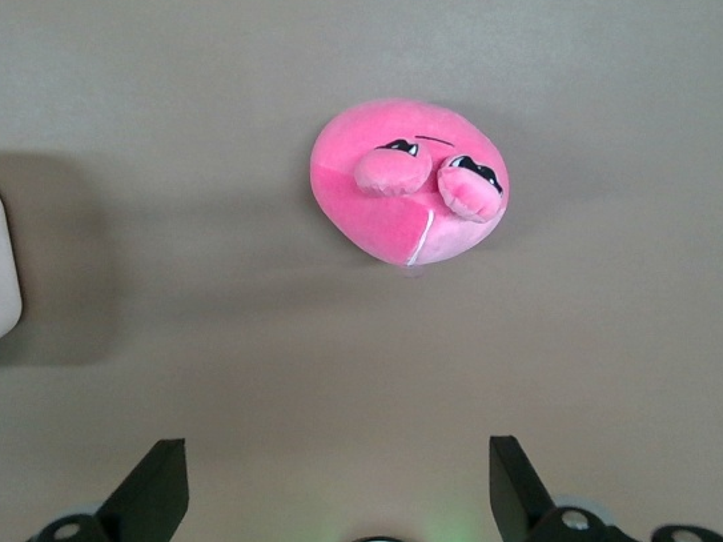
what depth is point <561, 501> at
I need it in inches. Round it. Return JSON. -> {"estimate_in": 26}
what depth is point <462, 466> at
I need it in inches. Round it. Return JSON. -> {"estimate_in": 26}
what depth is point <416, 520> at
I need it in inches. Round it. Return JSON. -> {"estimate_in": 27}
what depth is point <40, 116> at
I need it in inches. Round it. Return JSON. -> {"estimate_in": 22}
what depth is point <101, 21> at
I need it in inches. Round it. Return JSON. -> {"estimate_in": 21}
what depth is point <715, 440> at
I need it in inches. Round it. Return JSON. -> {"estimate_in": 25}
